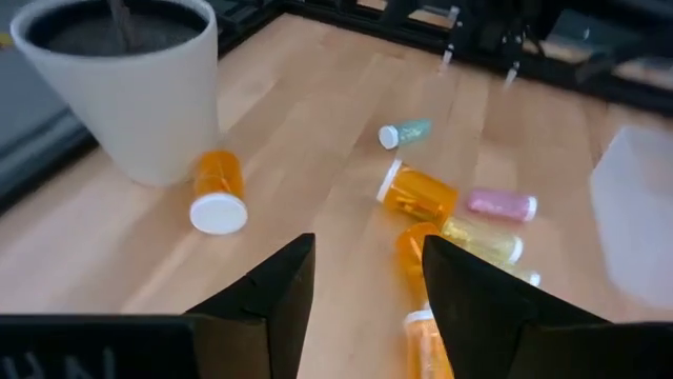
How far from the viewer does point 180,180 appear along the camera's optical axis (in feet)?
1.083

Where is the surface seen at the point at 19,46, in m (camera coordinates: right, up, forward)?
(-0.208, 0.095, 0.220)

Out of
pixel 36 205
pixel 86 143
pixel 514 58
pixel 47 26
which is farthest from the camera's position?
pixel 514 58

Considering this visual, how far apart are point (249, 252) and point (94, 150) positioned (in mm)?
210

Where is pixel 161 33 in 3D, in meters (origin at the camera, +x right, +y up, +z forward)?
(-0.153, 0.137, 0.289)

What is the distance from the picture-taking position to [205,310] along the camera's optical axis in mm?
62

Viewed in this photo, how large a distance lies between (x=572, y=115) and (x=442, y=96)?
0.660ft

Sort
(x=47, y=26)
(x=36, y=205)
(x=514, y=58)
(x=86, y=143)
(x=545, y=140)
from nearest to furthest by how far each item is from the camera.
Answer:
(x=47, y=26), (x=36, y=205), (x=86, y=143), (x=545, y=140), (x=514, y=58)

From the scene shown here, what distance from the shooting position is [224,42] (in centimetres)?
50.5

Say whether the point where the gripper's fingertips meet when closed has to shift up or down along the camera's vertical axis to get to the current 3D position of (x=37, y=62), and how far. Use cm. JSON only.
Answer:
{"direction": "up", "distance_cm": 10.5}

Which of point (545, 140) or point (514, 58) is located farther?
point (514, 58)

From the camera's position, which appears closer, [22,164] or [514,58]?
[22,164]

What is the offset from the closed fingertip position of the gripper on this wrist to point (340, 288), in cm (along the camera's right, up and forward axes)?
(-1.0, -6.0, 17.1)

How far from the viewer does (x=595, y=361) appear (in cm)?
4.1

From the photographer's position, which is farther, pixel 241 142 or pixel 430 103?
pixel 430 103

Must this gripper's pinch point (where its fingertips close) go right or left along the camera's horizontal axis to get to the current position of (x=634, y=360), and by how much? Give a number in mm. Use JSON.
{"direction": "right", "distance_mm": 22}

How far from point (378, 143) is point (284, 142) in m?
0.111

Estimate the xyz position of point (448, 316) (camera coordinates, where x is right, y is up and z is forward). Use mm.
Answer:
(27, -31, 84)

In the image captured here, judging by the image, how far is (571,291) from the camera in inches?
11.97

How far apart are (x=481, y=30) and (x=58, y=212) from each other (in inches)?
23.96

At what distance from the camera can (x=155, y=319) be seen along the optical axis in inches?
1.43

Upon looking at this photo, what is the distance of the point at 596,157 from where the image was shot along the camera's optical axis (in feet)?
1.451

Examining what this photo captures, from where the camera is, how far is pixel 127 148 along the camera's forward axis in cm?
28.6

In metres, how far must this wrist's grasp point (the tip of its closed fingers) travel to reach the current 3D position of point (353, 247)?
0.202

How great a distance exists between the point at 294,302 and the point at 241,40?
1.791ft

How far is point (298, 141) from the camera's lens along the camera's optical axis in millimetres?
397

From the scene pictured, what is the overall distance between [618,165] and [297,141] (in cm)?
34.6
